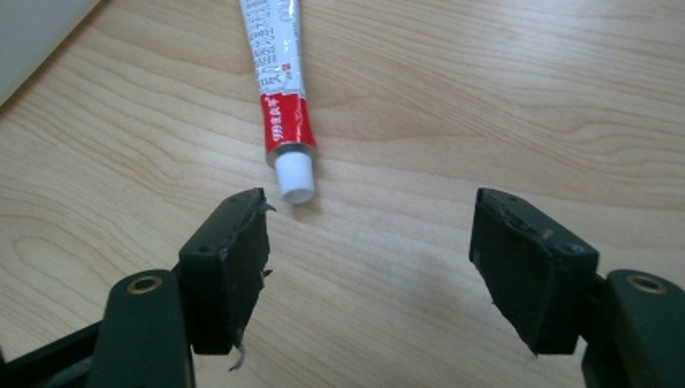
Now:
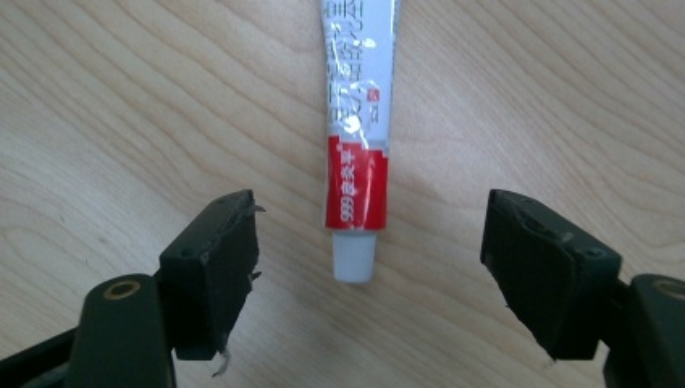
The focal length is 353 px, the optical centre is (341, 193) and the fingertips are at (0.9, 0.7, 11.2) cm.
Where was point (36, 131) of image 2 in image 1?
[56, 163]
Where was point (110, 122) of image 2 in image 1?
[110, 144]
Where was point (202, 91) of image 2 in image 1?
[177, 111]
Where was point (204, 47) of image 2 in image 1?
[178, 87]
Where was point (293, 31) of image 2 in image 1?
[234, 64]
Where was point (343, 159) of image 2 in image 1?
[270, 104]
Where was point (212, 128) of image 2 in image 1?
[182, 131]
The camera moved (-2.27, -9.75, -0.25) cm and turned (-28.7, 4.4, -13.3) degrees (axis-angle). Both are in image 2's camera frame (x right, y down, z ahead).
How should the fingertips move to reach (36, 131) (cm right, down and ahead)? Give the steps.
In image 1: (56, 163)
Lens distortion: small
With the camera's turn undone = (56, 163) rotated by (28.7, -4.4, 13.3) degrees = (-36, -154)
Parallax in y = -154 - 131 = -285 px
Pixels from centre = -154 - 193 = -347 px
Depth = (focal length * move down - pixels from centre * move ahead) / parallax = (353 * (-9.75) - (-347) * (-0.25)) / (-285) = (-3441.75 - 86.75) / (-285) = -3528.5 / (-285) = 12.4 cm
Right of the camera ~ -10.9 cm
Down from the camera ~ -2.2 cm
From the fingertips = (right, down, depth) - fingertips = (-10.9, -2.2, 12.4) - (0.9, 0.7, 11.2) = (-11.8, -2.9, 1.2) cm
Would closing now pinch that exact spot? no
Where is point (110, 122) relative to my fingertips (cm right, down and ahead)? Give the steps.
In image 1: (110, 144)
Lens distortion: small
With the camera's turn undone = (110, 144) rotated by (28.7, -4.4, 13.3) degrees = (40, -164)
Parallax in y = -164 - 122 = -286 px
Pixels from centre = -164 - 193 = -357 px
Depth = (focal length * move down - pixels from centre * move ahead) / parallax = (353 * (-9.75) - (-357) * (-0.25)) / (-286) = (-3441.75 - 89.25) / (-286) = -3531 / (-286) = 12.3 cm
Right of the camera ~ -8.2 cm
Down from the camera ~ -2.5 cm
From the fingertips = (right, down, depth) - fingertips = (-8.2, -2.5, 12.3) - (0.9, 0.7, 11.2) = (-9.1, -3.2, 1.1) cm
Would closing now pinch that exact spot? no
